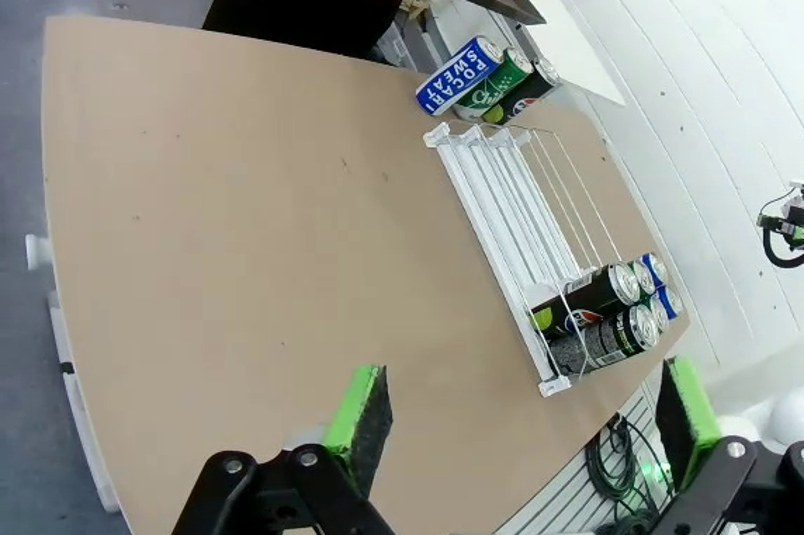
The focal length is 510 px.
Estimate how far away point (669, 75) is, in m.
1.958
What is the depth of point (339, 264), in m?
0.485
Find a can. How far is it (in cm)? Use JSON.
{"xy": [480, 56], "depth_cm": 65.4}
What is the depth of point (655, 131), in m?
2.022
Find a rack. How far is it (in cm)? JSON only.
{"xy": [513, 173], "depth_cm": 80.6}
